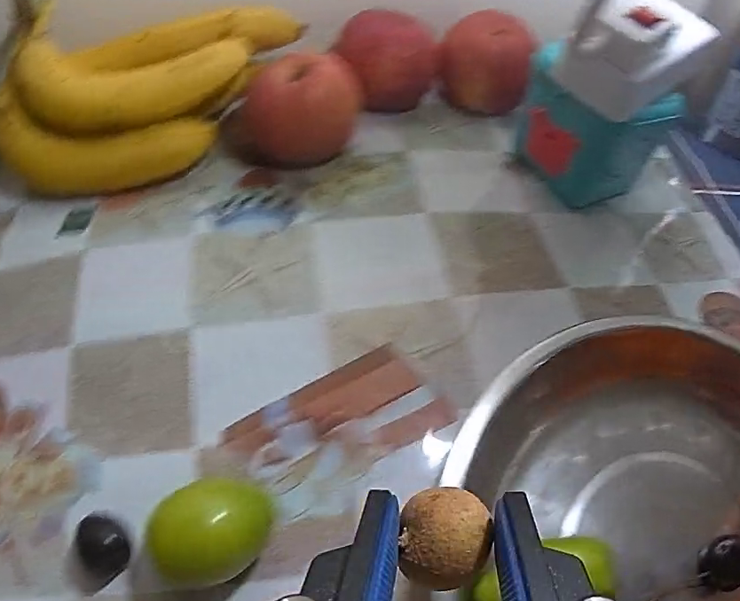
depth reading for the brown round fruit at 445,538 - 0.112 meters
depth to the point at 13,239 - 0.292 meters
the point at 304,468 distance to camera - 0.226 meters
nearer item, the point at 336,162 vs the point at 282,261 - The point at 282,261
